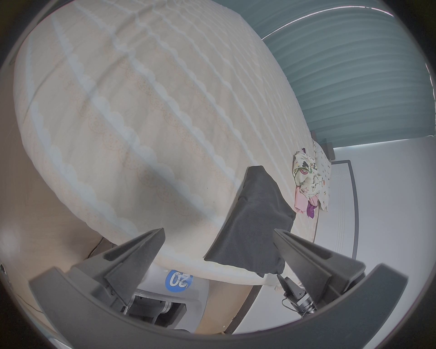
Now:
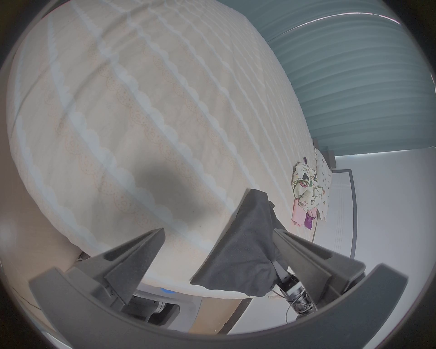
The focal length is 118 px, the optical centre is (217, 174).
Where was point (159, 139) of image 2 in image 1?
[176, 123]
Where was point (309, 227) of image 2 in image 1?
[311, 216]
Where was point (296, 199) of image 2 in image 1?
[297, 186]
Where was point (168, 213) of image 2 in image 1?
[186, 188]
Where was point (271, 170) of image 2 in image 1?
[272, 156]
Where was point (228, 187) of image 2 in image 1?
[236, 168]
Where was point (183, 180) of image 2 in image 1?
[198, 159]
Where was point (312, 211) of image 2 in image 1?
[313, 199]
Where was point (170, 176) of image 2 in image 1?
[187, 154]
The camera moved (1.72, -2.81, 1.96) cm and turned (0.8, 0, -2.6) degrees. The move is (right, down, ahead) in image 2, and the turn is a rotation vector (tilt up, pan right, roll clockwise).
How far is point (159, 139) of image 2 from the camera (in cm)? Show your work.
In image 1: (176, 123)
Lens distortion: too large to triangulate
Depth by eye ≈ 12.9 cm
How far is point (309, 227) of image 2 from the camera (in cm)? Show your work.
In image 1: (311, 216)
Lens distortion: too large to triangulate
Depth by eye ≈ 61.4 cm
